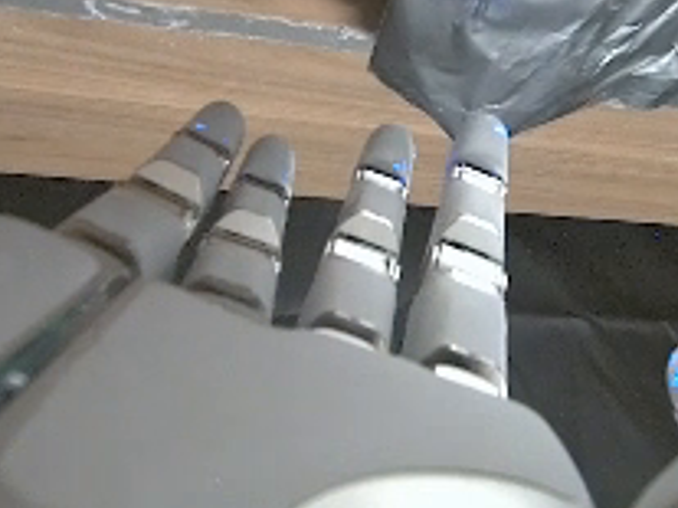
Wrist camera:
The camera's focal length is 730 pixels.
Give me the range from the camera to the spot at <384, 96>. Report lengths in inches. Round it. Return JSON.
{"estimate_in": 12}

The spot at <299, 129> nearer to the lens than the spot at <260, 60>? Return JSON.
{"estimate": false}

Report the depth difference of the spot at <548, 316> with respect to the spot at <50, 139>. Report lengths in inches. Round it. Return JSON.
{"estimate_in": 6}

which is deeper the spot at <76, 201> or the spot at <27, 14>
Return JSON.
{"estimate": "spot at <76, 201>"}

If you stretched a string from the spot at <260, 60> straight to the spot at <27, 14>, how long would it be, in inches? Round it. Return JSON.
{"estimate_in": 3}

